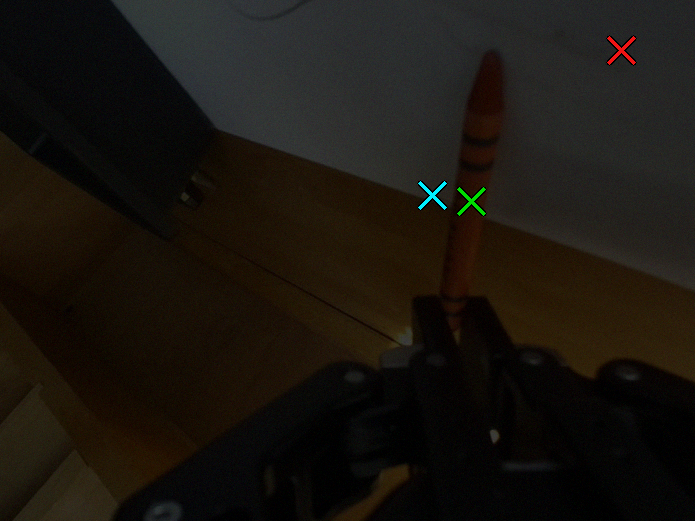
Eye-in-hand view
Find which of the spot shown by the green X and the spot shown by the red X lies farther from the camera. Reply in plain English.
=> I'd go with the spot shown by the green X.
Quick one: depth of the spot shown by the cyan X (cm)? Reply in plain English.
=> About 17.5 cm.
